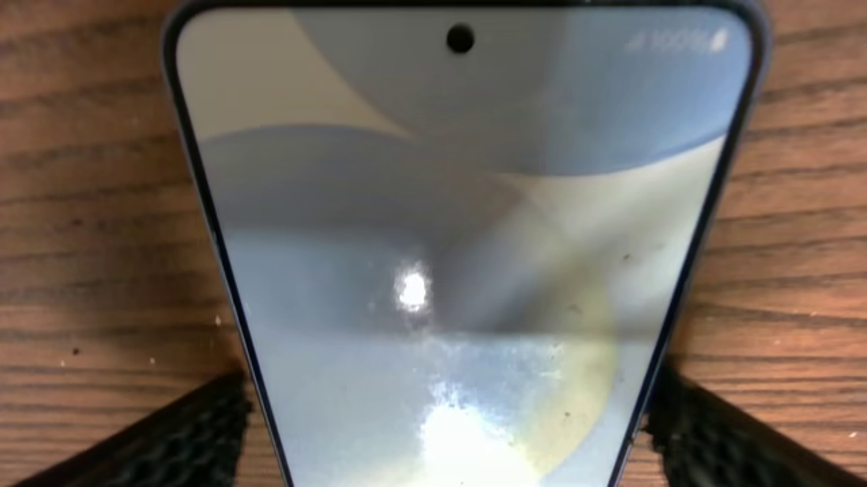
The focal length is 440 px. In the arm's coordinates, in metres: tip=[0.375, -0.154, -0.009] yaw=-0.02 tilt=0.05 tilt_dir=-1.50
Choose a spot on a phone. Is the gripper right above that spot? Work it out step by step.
Phone: at (458, 154)
Where the gripper would land: (430, 400)
Error right in the image ≈ 0.004 m
Error up in the image ≈ 0.056 m
Image right, in the arm's axes = (cos(yaw), sin(yaw)) = (cos(-0.02), sin(-0.02)) = (1.000, -0.020)
Image up, in the arm's axes = (-sin(yaw), cos(yaw)) = (0.020, 1.000)
Move = error right × image right + error up × image up = 0.004 × (1.000, -0.020) + 0.056 × (0.020, 1.000) = (0.005, 0.056) m
Target = tip + move = (0.375, -0.154) + (0.005, 0.056) = (0.380, -0.098) m
Distance to move = √(0.005² + 0.056²) = 0.056 m
Lined up (within 0.02 m)? 0.056 ≥ 0.02, so no
